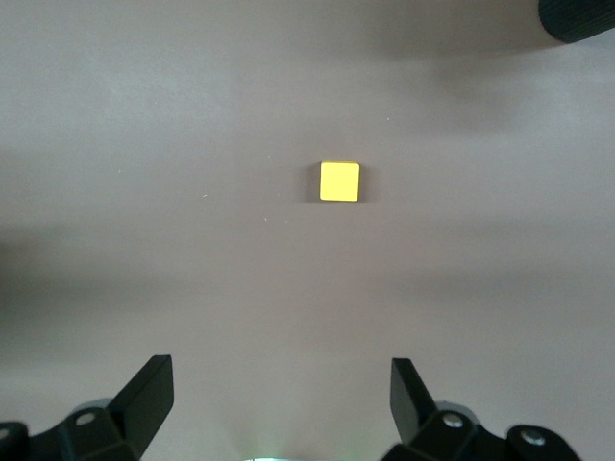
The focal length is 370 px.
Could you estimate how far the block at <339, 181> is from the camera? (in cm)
49.3
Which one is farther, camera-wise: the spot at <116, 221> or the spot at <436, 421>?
spot at <116, 221>
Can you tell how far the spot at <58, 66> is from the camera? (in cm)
51.6
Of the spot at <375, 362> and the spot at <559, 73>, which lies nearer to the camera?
spot at <559, 73>
